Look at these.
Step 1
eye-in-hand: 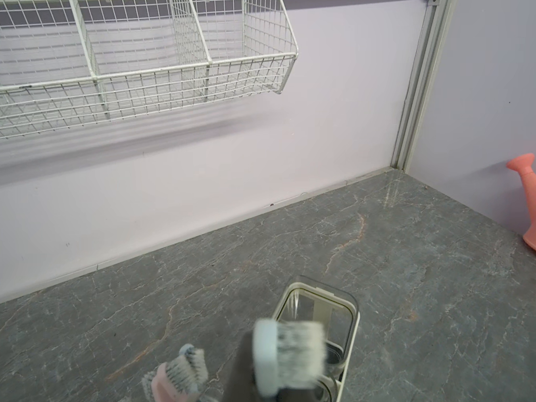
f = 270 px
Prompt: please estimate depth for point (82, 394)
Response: 309 millimetres.

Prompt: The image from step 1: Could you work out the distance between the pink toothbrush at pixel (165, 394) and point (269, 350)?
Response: 138 millimetres.

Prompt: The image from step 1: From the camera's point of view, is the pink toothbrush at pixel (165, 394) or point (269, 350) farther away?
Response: The pink toothbrush at pixel (165, 394).

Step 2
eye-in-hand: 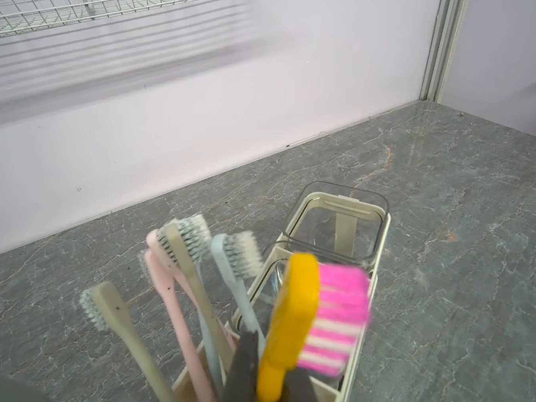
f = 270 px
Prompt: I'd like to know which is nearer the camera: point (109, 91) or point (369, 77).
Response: Point (109, 91).

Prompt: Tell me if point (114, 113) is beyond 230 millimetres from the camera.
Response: Yes.

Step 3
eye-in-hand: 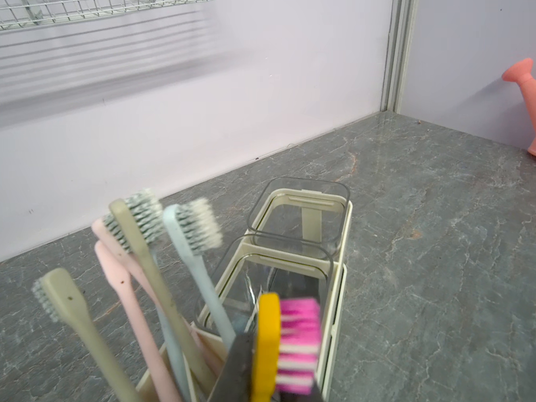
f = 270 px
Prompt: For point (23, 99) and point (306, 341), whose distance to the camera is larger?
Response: Point (23, 99).

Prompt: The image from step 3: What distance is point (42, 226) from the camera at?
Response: 423 millimetres.

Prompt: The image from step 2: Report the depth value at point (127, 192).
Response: 482 millimetres.

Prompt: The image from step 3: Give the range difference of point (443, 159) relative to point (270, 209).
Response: 216 millimetres.

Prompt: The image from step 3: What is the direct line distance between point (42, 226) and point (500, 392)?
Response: 588 millimetres.

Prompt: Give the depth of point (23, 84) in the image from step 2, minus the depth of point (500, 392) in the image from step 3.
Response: 145 millimetres.

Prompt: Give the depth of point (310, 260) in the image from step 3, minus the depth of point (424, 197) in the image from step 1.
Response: -414 millimetres.

